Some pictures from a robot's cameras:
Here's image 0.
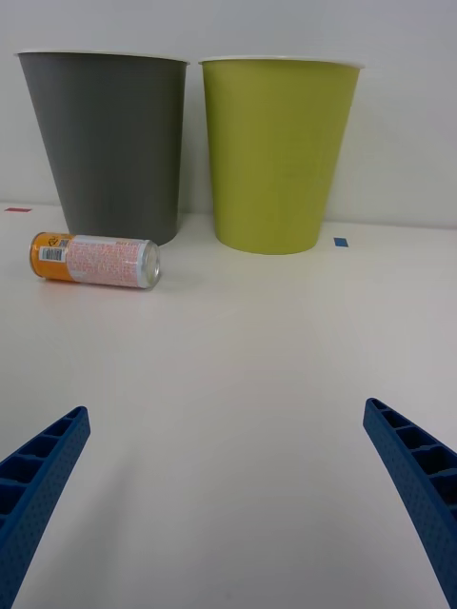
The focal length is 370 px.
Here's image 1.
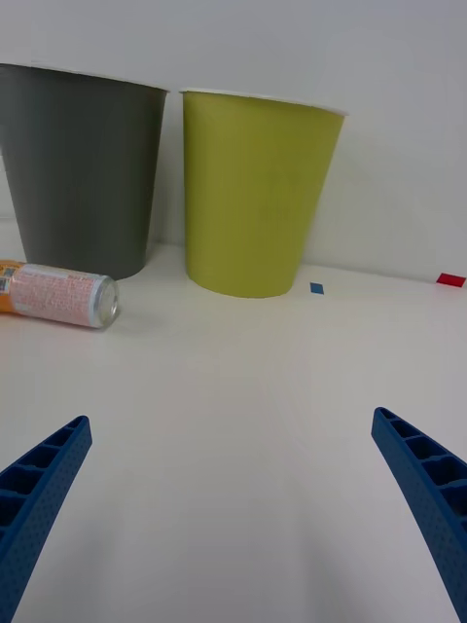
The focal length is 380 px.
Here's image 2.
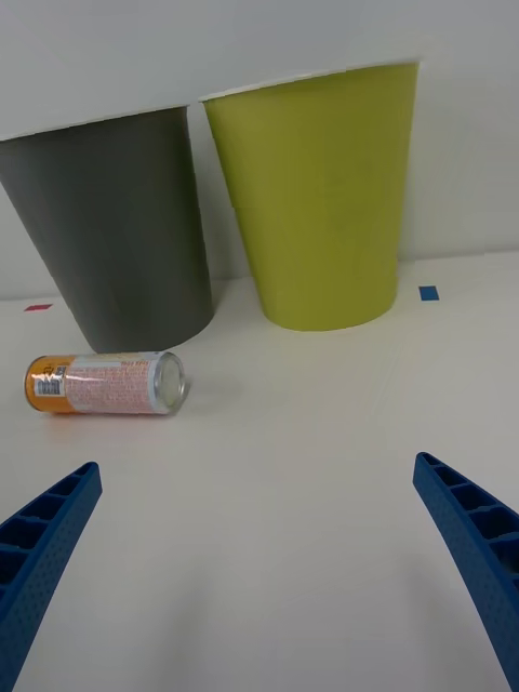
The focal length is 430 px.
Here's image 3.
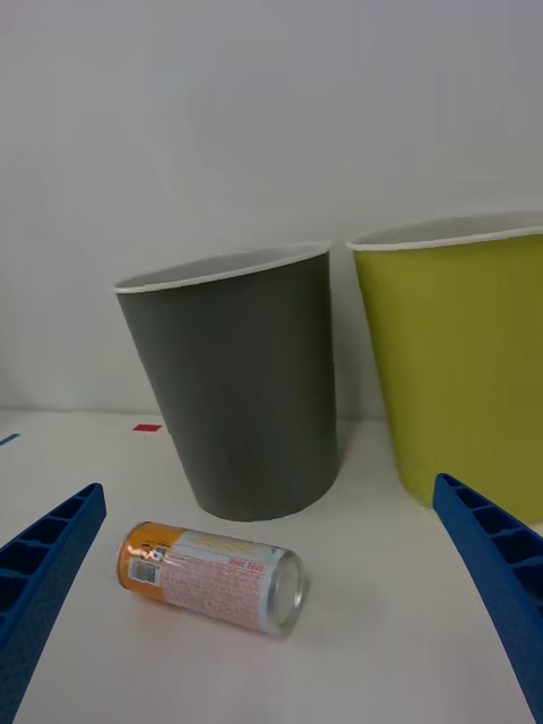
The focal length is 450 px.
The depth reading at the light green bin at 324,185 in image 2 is 36.1cm.
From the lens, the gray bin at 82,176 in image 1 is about 41.4cm away.
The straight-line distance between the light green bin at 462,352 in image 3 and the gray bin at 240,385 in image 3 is 16.6cm.
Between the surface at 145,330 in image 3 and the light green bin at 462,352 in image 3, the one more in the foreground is the light green bin at 462,352 in image 3.
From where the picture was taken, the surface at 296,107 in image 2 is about 32.5cm away.
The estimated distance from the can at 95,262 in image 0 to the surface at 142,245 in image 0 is 5.2cm.
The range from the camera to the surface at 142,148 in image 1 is 44.1cm.
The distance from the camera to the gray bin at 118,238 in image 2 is 39.4cm.
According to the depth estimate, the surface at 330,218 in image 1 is 61.6cm from the camera.
